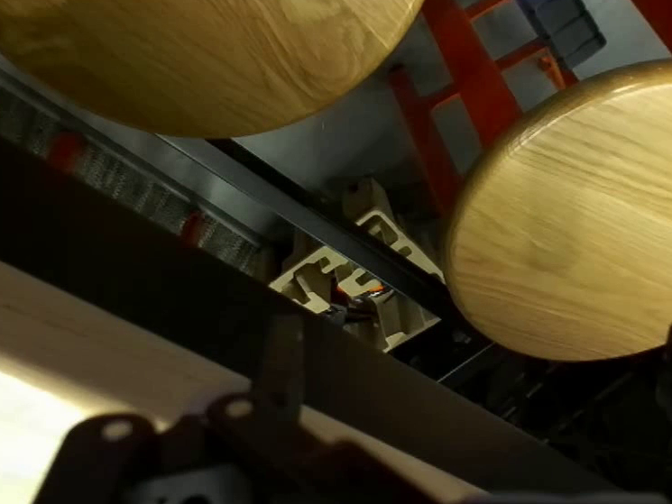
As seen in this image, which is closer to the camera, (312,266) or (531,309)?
(531,309)

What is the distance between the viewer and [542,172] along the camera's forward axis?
0.527m

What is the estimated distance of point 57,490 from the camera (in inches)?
3.61

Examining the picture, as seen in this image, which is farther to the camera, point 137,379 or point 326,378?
point 326,378

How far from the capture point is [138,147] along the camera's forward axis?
4.032ft

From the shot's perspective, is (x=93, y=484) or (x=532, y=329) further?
(x=532, y=329)

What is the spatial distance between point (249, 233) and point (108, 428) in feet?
4.170

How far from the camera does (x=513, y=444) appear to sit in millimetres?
380

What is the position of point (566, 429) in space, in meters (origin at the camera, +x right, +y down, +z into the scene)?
(0.389, 0.300, 1.090)

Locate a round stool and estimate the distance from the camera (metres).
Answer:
(633, 215), 0.555 metres

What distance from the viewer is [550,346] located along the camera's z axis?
657mm

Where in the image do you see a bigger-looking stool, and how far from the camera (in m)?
(211, 34), 0.452 m

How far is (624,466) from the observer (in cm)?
100.9

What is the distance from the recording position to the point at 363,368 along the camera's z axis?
1.043 feet

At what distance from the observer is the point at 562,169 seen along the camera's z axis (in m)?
0.525

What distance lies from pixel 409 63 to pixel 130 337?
0.961 meters

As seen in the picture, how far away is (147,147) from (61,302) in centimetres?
106.2

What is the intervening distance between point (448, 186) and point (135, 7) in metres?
0.492

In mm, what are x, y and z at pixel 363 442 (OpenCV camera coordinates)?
(12, 80, 274)
